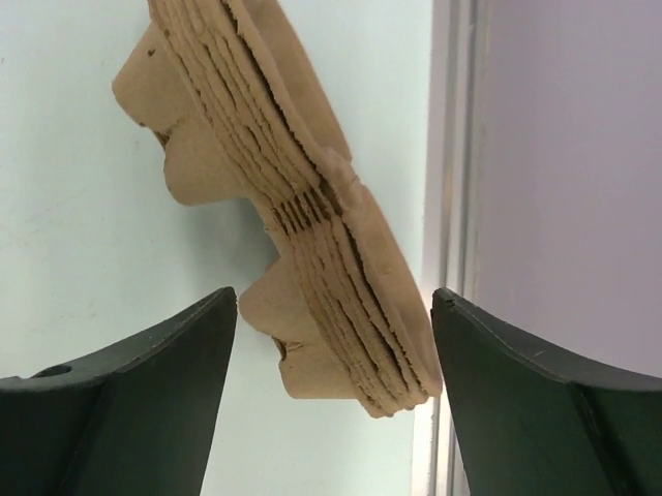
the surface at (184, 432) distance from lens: 10.1 cm
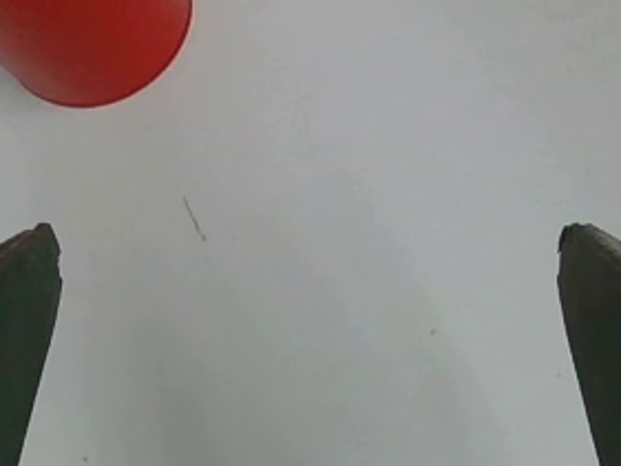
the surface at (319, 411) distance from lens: 38.8 cm
